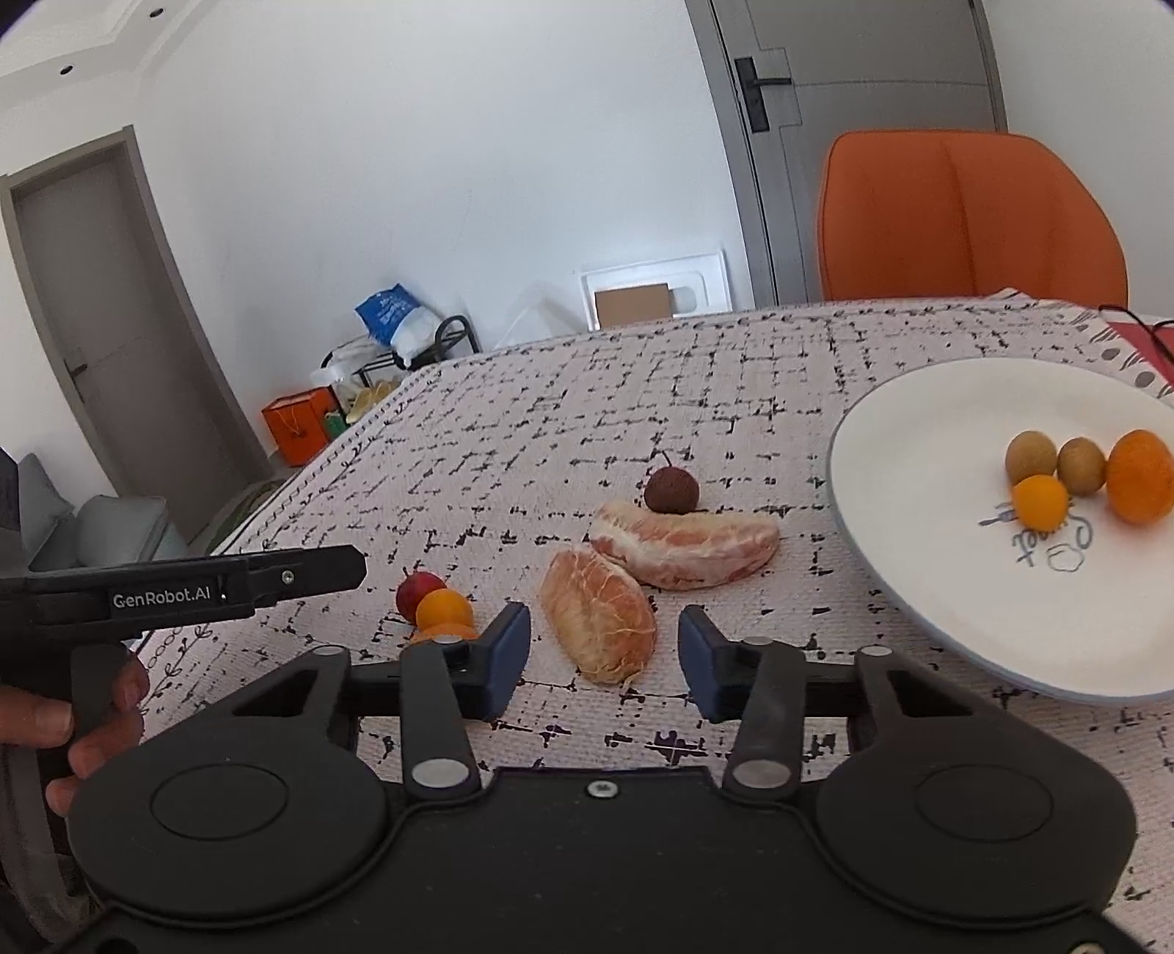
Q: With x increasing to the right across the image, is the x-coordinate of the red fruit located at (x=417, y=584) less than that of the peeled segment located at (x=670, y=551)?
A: yes
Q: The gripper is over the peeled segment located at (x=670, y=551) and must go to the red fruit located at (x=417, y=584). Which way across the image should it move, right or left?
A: left
